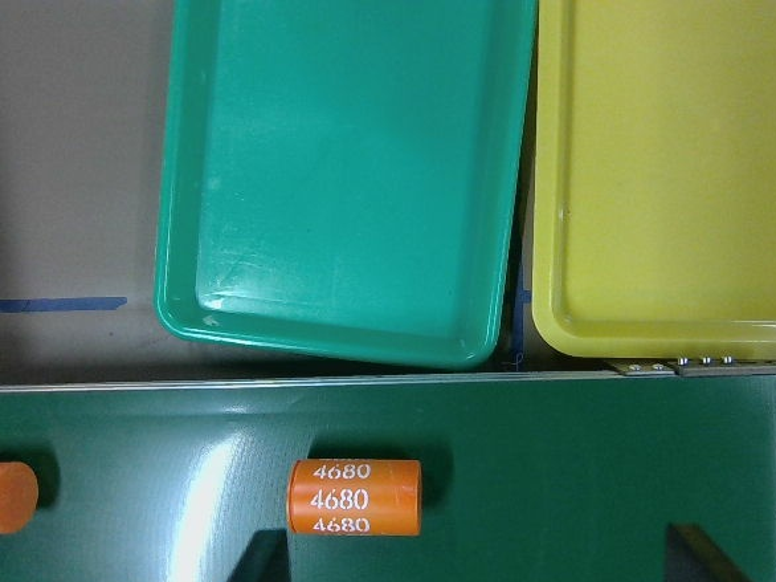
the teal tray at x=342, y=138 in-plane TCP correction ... 7.5 centimeters to the left, 15.7 centimeters up
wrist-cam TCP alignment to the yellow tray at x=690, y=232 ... 18.1 centimeters to the right, 8.8 centimeters up
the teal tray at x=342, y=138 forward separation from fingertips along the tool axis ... 31.5 centimeters
